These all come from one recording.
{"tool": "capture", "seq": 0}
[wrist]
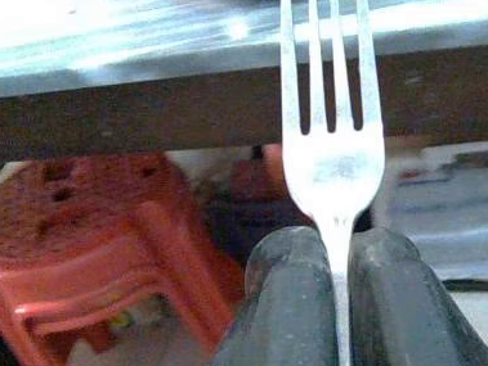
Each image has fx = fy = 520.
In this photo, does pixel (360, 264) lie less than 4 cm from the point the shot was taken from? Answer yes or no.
No

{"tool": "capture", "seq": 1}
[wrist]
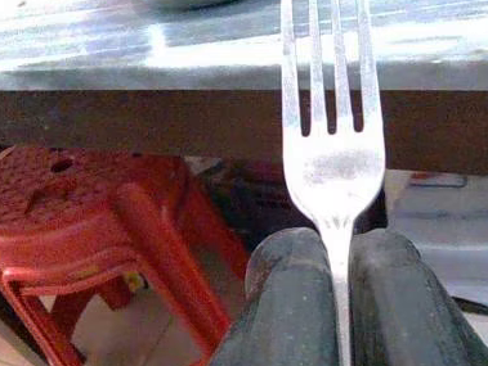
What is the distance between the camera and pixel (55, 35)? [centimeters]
38.1

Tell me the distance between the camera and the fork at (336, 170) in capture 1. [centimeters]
11.0

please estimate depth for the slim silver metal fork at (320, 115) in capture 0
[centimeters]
11.7

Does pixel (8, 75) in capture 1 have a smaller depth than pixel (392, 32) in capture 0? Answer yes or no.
No

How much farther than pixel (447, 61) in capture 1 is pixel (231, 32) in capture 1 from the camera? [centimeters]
8.6

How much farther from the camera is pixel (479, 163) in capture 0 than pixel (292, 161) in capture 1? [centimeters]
70.9

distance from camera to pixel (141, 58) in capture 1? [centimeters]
30.2

